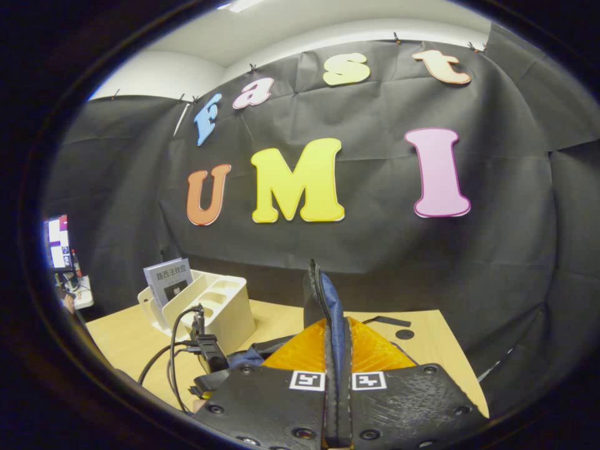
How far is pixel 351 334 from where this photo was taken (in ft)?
0.344

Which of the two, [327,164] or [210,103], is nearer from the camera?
[327,164]

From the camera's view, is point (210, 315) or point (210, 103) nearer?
point (210, 315)

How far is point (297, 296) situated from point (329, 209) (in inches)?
14.74

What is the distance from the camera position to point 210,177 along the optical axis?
87.5cm

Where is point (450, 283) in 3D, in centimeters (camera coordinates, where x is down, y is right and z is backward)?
(21.0, 45.9, -46.1)

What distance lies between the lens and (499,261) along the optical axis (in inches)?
13.85

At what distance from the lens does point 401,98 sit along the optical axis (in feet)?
1.632

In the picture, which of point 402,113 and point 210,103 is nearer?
point 402,113

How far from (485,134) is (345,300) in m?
0.794

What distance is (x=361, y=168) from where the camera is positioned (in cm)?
57.3

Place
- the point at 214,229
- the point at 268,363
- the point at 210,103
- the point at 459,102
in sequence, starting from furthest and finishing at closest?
the point at 210,103
the point at 214,229
the point at 459,102
the point at 268,363

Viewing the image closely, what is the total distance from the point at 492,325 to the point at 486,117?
0.804m

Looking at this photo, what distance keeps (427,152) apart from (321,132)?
1.213 feet

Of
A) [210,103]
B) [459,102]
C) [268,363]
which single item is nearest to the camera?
[268,363]

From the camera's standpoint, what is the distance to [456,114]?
387mm

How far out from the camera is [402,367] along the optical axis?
2.35 inches

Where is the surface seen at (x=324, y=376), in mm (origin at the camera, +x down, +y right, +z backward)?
(72, 5, -60)

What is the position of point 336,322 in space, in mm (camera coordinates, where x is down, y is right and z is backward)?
(75, 22, -118)

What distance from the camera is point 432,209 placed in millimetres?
447

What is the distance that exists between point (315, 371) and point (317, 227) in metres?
0.581

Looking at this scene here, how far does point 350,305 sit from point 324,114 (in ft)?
2.612

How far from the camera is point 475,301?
0.398m
